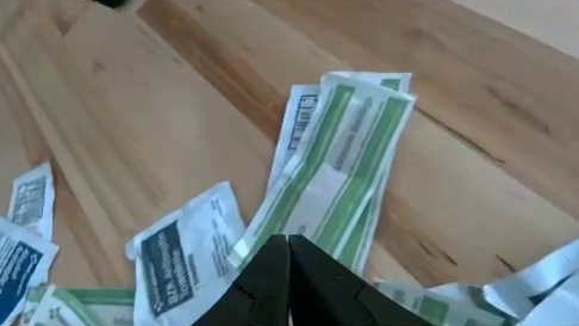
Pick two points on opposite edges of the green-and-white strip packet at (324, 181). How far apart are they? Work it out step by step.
Actual size ≈ 3.5 cm
Endpoints: (288, 162), (368, 205)
Apparent size = sqrt((368 - 288)^2 + (205 - 162)^2) = 91 px
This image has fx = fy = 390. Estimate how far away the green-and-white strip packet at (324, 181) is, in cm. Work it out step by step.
Depth = focal length * actual size / apparent size = 390 * 3.5 / 91 = 15.0 cm
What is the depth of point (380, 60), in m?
0.15
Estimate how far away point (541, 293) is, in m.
0.10
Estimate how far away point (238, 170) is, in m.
0.16
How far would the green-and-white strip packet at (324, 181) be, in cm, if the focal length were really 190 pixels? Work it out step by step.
Depth = focal length * actual size / apparent size = 190 * 3.5 / 91 = 7.3 cm
